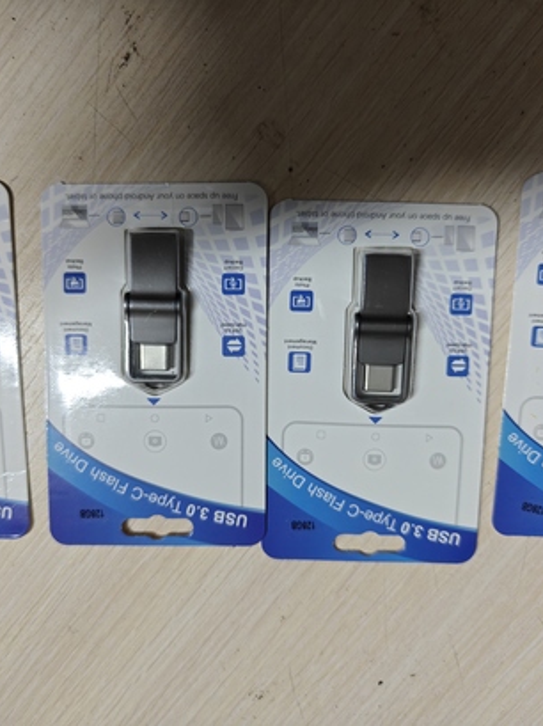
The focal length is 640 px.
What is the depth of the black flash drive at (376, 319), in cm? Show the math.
Endpoints: (383, 248), (379, 410)
Physical span ≈ 4.9 cm
Span in the image = √((383 − 379)² + (410 − 248)²) = 162 px
Depth = focal length × physical span / span in the image = 640 × 4.9 / 162 = 19.4 cm
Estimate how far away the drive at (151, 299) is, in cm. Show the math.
Endpoints: (155, 228), (154, 390)
Physical span ≈ 4.8 cm
Span in the image = √((155 − 154)² + (390 − 228)²) = 162 px
Depth = focal length × physical span / span in the image = 640 × 4.8 / 162 = 19.0 cm
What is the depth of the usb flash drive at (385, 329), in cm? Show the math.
Endpoints: (383, 249), (379, 410)
Physical span ≈ 4.8 cm
Span in the image = √((383 − 379)² + (410 − 249)²) = 161 px
Depth = focal length × physical span / span in the image = 640 × 4.8 / 161 = 19.1 cm
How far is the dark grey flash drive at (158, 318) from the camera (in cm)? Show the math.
Endpoints: (153, 228), (156, 390)
Physical span ≈ 4.8 cm
Span in the image = √((156 − 153)² + (390 − 228)²) = 162 px
Depth = focal length × physical span / span in the image = 640 × 4.8 / 162 = 19.0 cm
